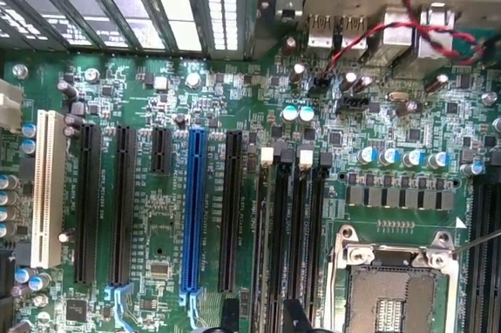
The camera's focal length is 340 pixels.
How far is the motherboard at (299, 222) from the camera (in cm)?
19.8
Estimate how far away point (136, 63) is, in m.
0.197
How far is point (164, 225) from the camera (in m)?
0.200
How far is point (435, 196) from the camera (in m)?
0.192
